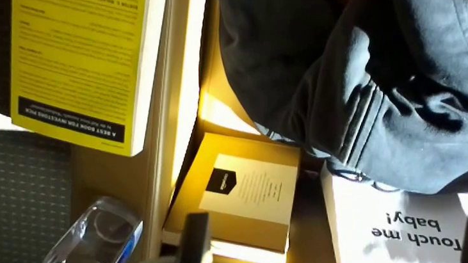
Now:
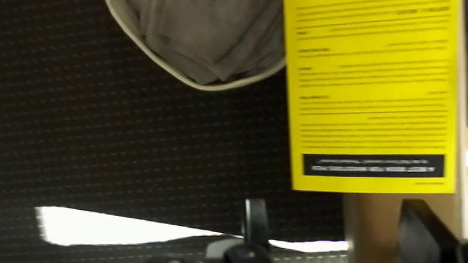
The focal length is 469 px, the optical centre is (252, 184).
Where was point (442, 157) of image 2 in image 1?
[122, 127]
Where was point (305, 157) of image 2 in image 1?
[20, 99]
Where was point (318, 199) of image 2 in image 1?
hidden
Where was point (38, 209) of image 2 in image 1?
out of view
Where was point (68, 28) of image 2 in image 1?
out of view
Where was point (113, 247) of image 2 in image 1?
out of view
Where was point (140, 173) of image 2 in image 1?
out of view
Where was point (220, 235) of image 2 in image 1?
hidden
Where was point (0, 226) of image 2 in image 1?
out of view
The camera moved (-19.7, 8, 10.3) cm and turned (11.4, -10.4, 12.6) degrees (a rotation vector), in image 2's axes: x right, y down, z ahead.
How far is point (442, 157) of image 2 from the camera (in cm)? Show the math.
Match in image 1: (122, 127)
Lens distortion: small
With the camera's turn undone = (122, 127) rotated by (-11.4, 10.4, -12.6) degrees = (211, 240)
Disparity in x = 211 − 442 = -231 px
Pixels from centre = 211 − 252 = -41 px
Depth = (focal length × move right − pixels from centre × move ahead) / disparity = (469 × (-19.7) − (-41) × 10.3) / (-231) = (-9239.3 − (-422.3)) / (-231) = -8817 / (-231) = 38.2 cm
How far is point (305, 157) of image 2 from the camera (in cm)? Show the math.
Match in image 1: (20, 99)
Lens distortion: small
With the camera's turn undone = (20, 99) rotated by (-11.4, 10.4, -12.6) degrees = (117, 235)
Disparity in x = 117 − 305 = -188 px
Pixels from centre = 117 − 252 = -135 px
Depth = (focal length × move right − pixels from centre × move ahead) / disparity = (469 × (-19.7) − (-135) × 10.3) / (-188) = (-9239.3 − (-1390.5)) / (-188) = -7848.8 / (-188) = 41.7 cm
